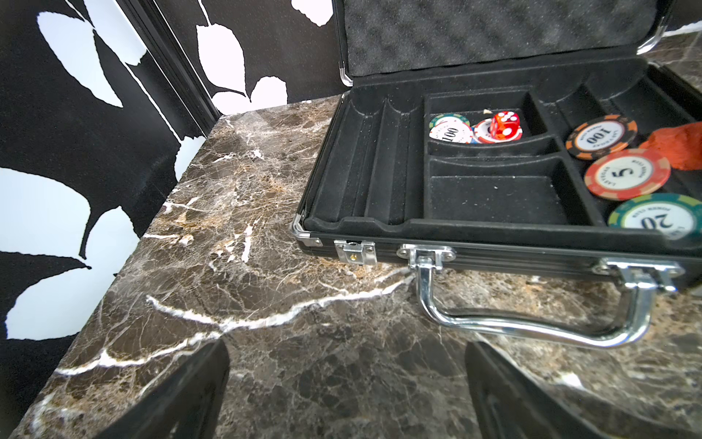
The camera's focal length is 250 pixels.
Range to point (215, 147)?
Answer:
35.1 cm
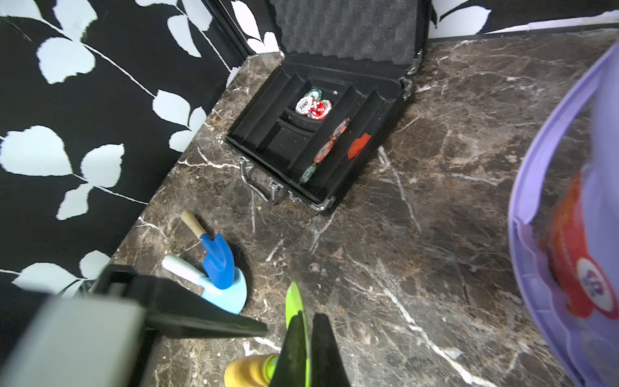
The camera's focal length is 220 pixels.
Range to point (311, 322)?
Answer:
25.7 cm
